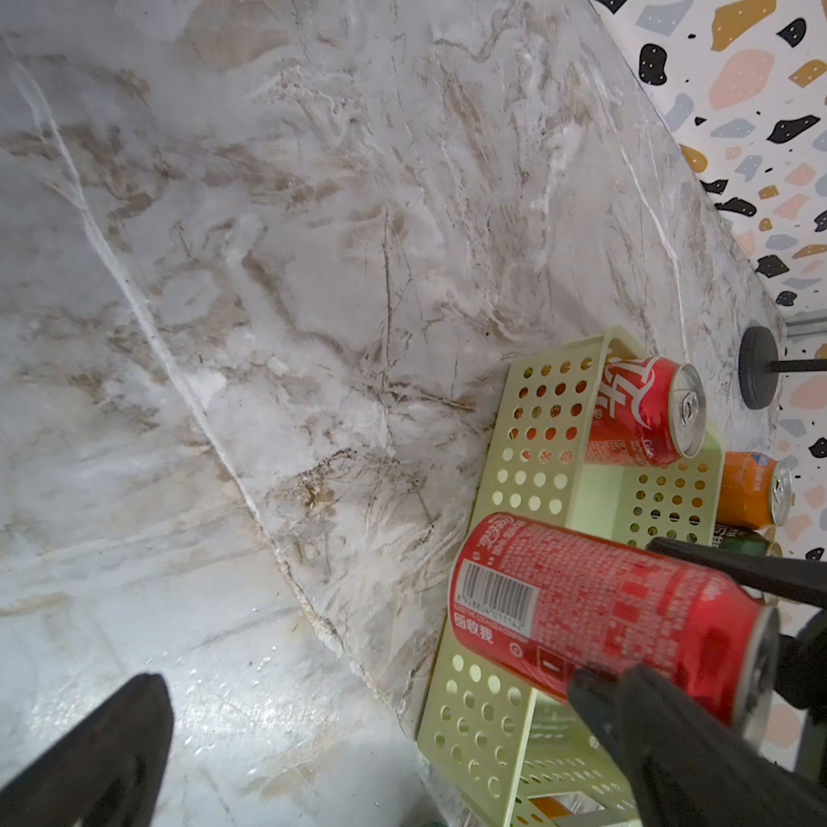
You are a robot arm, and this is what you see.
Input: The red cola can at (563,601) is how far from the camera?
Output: roughly 170 mm
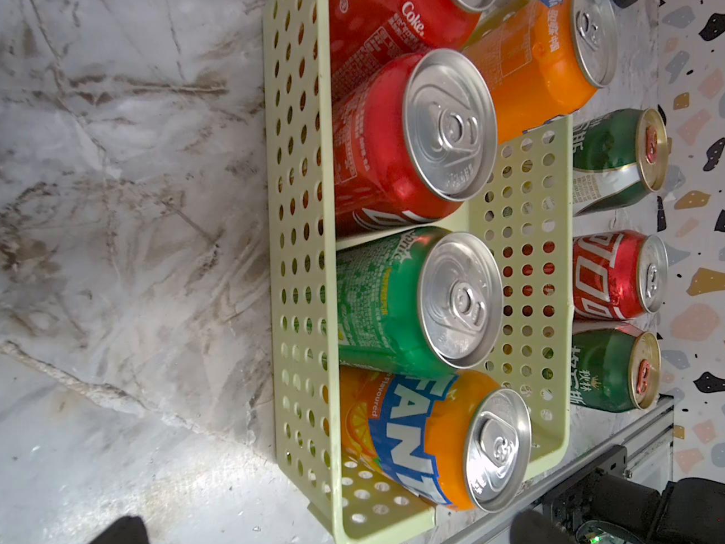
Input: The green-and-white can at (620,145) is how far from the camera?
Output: roughly 263 mm
